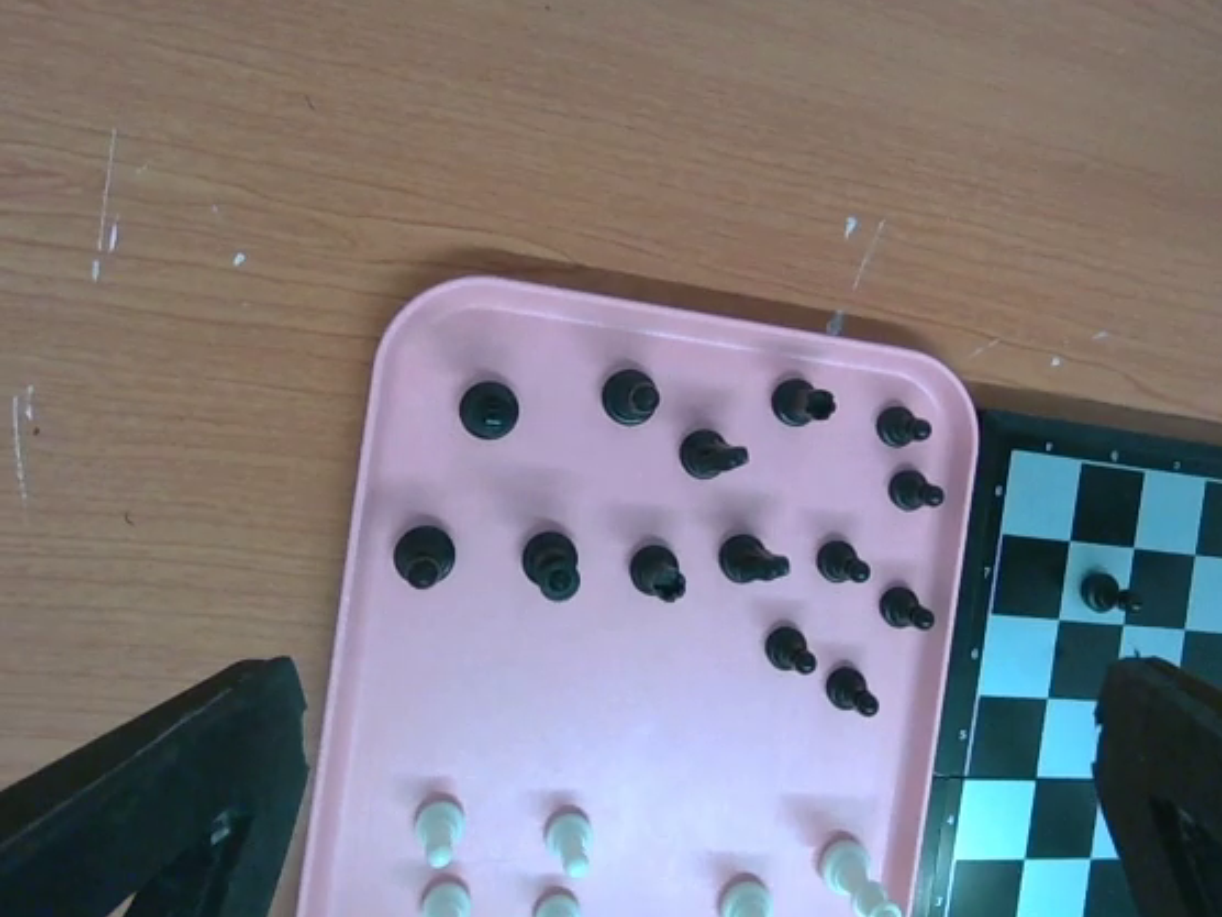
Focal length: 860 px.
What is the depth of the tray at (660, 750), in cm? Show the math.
True size ≈ 22.0 cm
Edge pixels: (342, 594), (942, 680)
Apparent size = √((942 − 342)² + (680 − 594)²) = 606 px
Depth = focal length × true size / apparent size = 860 × 22.0 / 606 = 31.2 cm
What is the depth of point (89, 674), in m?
0.263
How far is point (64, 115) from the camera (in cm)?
25.7
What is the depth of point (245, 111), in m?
0.270
